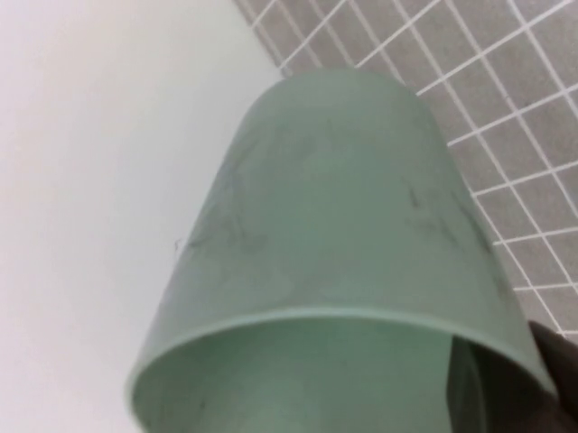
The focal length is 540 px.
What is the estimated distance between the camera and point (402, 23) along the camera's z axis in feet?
1.473

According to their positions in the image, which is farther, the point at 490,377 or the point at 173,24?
the point at 173,24

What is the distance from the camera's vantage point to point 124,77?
0.537 meters

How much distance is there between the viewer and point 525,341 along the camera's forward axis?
0.098 m

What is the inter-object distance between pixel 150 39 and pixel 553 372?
21.44 inches

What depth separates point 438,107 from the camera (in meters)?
0.471

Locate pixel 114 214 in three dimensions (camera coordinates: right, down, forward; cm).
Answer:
(-15.9, -0.9, 50.8)

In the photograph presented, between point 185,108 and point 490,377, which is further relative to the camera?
point 185,108

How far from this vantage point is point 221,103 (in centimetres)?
57.4

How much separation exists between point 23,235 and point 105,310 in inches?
3.76

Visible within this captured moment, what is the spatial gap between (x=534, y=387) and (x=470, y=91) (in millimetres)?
391

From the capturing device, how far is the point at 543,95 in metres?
0.390

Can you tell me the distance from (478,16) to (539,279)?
24.2 cm

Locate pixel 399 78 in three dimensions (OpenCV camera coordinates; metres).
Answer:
(0.101, -0.130, 0.486)

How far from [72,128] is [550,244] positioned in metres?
0.435

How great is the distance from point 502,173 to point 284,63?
0.270 meters

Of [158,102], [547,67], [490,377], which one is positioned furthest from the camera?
[158,102]

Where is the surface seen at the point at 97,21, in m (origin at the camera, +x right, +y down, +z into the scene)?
(-0.184, -0.199, 0.539)

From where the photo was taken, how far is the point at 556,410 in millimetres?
78

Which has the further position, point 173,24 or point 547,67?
point 173,24

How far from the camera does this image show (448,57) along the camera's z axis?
1.423 feet

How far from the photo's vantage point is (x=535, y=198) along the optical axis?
1.473 ft

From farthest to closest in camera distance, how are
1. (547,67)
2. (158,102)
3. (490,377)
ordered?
(158,102)
(547,67)
(490,377)
